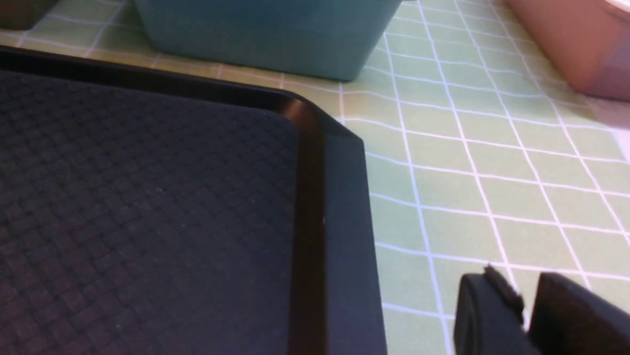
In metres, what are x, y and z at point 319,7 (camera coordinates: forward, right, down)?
(0.336, 0.003, -0.116)

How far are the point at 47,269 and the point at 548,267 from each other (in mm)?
260

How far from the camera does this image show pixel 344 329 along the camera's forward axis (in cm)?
19.9

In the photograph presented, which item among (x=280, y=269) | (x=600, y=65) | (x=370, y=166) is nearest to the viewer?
(x=280, y=269)

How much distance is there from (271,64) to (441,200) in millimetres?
172

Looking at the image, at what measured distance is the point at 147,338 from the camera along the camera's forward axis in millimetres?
211

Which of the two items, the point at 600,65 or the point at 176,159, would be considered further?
the point at 600,65

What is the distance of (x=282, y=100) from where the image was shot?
1.108 feet

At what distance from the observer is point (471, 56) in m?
0.442

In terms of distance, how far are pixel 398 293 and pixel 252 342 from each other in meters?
0.078

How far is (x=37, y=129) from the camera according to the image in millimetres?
295

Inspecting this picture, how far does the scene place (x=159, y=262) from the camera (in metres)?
0.239

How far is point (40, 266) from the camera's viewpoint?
230mm

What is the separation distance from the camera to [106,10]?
0.415 meters

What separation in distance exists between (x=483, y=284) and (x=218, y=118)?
25.5cm

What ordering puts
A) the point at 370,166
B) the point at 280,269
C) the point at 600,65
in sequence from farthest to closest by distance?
the point at 600,65, the point at 370,166, the point at 280,269

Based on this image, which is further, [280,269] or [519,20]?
[519,20]

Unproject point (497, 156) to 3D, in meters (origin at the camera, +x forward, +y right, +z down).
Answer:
(0.336, 0.127, -0.015)

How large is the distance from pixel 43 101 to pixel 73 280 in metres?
0.140

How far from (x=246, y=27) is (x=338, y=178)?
0.151m

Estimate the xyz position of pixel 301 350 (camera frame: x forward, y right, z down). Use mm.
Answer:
(210, -6, 74)

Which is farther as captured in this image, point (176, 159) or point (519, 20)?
point (519, 20)

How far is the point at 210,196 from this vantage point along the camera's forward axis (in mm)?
274
